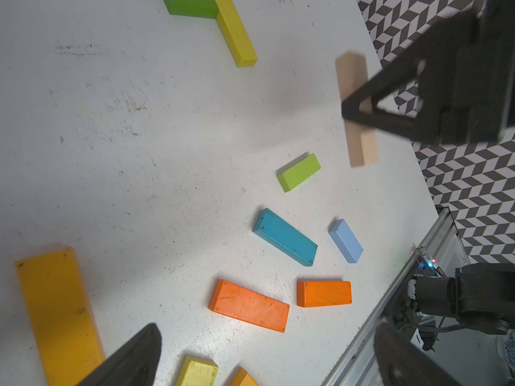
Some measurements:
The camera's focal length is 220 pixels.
**Question:** Determine the left-right offset of the orange plank @ (236, 302) from the fingertips.
**Answer:** 21 millimetres left.

**Question:** lateral delta fingertips to the green block @ (292, 177)
**Answer:** 49 millimetres right.

**Question:** Does the yellow block @ (49, 274) lie on the left-hand or right-hand side of the gripper?
**Answer:** Left.

